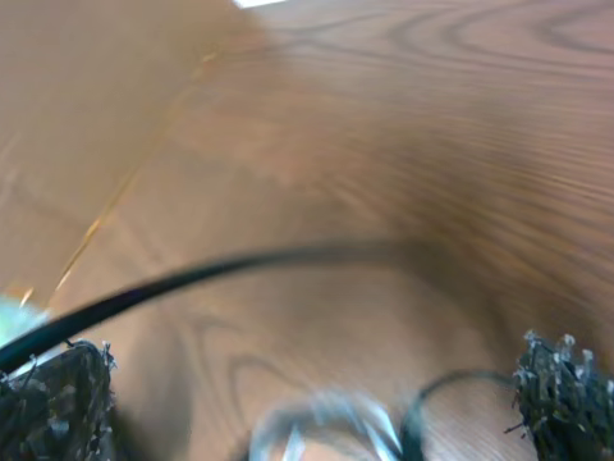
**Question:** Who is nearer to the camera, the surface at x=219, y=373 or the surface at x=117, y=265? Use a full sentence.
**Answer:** Checking the surface at x=219, y=373 against the surface at x=117, y=265, the one with less depth is the surface at x=219, y=373.

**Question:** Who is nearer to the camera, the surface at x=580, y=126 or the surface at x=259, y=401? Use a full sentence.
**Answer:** Checking the surface at x=580, y=126 against the surface at x=259, y=401, the one with less depth is the surface at x=580, y=126.

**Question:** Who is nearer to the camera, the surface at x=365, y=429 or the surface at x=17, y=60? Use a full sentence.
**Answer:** Checking the surface at x=365, y=429 against the surface at x=17, y=60, the one with less depth is the surface at x=365, y=429.

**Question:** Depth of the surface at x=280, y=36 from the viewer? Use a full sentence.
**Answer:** The distance from the camera to the surface at x=280, y=36 is 76.6cm.

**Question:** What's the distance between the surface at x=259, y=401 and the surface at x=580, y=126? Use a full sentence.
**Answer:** The segment joining the surface at x=259, y=401 and the surface at x=580, y=126 has a length of 39.0cm.

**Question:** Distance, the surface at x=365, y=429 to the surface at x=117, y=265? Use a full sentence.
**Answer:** From the surface at x=365, y=429 to the surface at x=117, y=265 it is 58.4cm.

